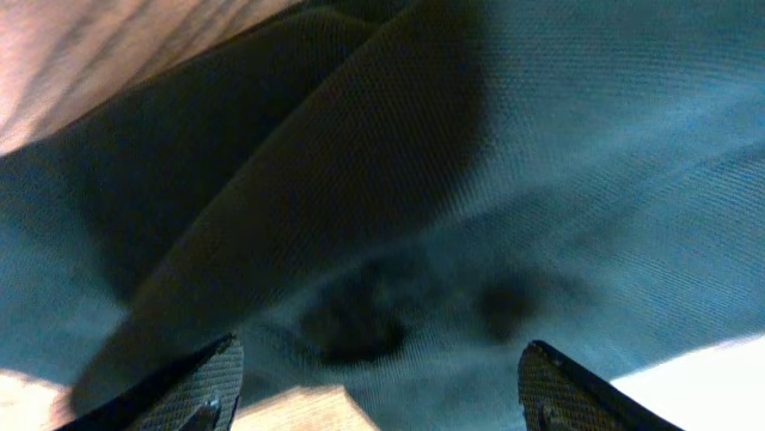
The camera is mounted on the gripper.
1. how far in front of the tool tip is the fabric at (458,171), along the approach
1.4 centimeters
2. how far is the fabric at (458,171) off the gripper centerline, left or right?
right by 1.8 centimeters
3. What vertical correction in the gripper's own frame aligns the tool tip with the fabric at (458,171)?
up by 4.2 centimeters
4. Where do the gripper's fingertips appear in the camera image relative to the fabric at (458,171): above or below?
below
